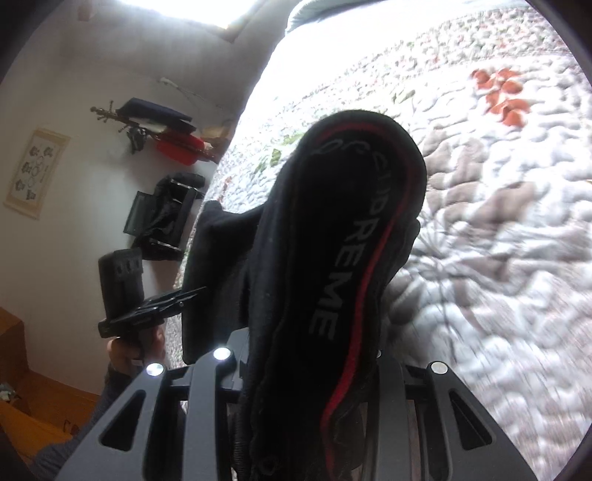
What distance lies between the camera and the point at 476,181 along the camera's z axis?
0.10 meters

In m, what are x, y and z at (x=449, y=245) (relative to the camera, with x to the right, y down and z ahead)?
(0.085, -0.004, 0.105)

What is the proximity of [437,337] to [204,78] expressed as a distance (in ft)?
8.83

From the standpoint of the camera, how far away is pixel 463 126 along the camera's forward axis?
0.11m

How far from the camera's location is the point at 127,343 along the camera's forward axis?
0.23 m

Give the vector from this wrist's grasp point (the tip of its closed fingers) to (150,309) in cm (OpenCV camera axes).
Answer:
(-17.5, 3.2, 9.5)

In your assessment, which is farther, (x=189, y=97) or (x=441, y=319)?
(x=189, y=97)

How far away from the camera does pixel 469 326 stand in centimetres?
8.4

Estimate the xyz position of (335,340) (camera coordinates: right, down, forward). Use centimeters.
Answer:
(1.3, 2.8, 6.7)

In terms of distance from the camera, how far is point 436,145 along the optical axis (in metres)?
0.13

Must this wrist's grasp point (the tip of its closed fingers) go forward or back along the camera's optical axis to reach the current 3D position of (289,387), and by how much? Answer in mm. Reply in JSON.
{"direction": "back", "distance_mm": 64}

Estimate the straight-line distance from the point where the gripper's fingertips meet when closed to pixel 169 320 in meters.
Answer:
0.68

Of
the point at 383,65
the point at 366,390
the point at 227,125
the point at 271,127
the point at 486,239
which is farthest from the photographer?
the point at 227,125

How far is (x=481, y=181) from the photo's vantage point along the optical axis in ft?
0.31

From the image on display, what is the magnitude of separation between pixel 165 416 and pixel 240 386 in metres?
0.03

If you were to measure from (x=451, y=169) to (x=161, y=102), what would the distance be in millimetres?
2674

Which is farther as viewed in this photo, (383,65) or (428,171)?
(383,65)

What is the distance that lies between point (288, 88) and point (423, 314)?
0.61 meters

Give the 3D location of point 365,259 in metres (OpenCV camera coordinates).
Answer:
(0.021, 0.002, 0.068)

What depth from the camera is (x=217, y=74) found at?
5.554ft

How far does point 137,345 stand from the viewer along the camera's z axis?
0.23 m

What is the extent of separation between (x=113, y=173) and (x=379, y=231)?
2.45 metres

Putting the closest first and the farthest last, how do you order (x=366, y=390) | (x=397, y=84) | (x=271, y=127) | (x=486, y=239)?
(x=366, y=390)
(x=486, y=239)
(x=397, y=84)
(x=271, y=127)

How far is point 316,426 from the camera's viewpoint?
2.44 inches

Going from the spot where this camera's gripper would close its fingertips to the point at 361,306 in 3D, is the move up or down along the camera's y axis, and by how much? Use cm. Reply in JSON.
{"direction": "up", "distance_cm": 2.0}

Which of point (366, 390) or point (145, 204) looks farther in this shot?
point (145, 204)

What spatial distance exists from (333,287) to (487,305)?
8.3cm
